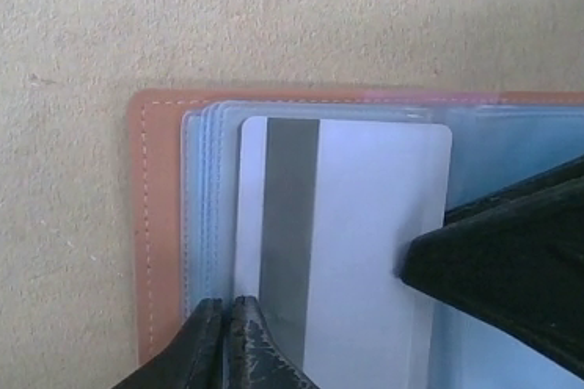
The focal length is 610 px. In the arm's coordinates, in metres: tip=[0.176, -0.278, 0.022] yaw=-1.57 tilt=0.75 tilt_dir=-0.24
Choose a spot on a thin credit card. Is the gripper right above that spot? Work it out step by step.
Thin credit card: pixel (336, 195)
Going straight down, the gripper lands at: (220, 298)
Error right in the picture ≈ 0.028 m
Error up in the picture ≈ 0.028 m
Picture right, in the arm's axes = (cos(yaw), sin(yaw)) = (cos(-1.57), sin(-1.57)) = (0.001, -1.000)
Picture up, in the arm's axes = (-sin(yaw), cos(yaw)) = (1.000, 0.001)
Move = error right * picture right + error up * picture up = 0.028 * (0.001, -1.000) + 0.028 * (1.000, 0.001) = (0.028, -0.028) m
Target = tip + move = (0.176, -0.278) + (0.028, -0.028) = (0.204, -0.306) m
Distance to move = sqrt(0.028^2 + (-0.028)^2) = 0.040 m
Lined up (within 0.02 m)? 0.040 >= 0.02, so no
